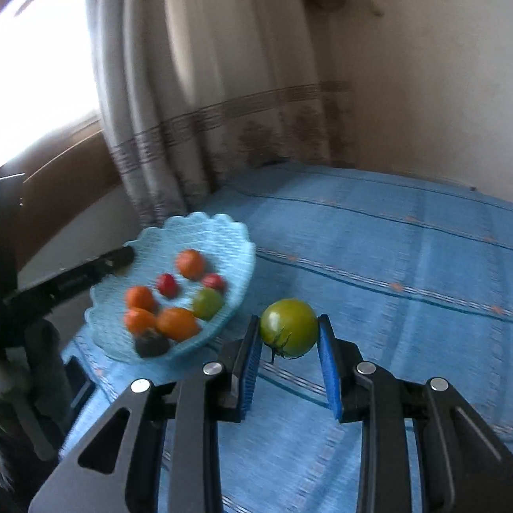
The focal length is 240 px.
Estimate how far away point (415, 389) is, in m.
0.068
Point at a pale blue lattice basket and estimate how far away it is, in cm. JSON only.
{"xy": [222, 239], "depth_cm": 30.2}
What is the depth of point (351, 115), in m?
0.905
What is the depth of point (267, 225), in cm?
35.6
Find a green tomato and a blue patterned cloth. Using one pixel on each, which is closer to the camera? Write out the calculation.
Green tomato: pixel (288, 323), depth ≈ 11.5 cm
Blue patterned cloth: pixel (474, 289), depth ≈ 21.8 cm
Comparison: 11.5 < 21.8
Closer to the camera: green tomato
